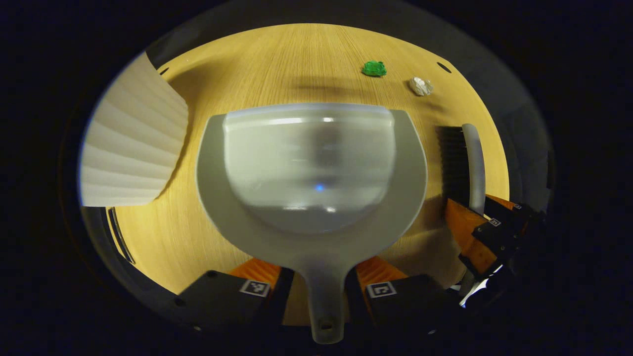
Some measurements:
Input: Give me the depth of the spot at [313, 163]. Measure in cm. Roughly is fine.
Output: 15
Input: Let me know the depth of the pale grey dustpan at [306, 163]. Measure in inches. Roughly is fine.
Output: 6
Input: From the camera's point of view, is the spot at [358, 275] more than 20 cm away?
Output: Nope.
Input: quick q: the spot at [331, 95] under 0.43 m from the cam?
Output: Yep.
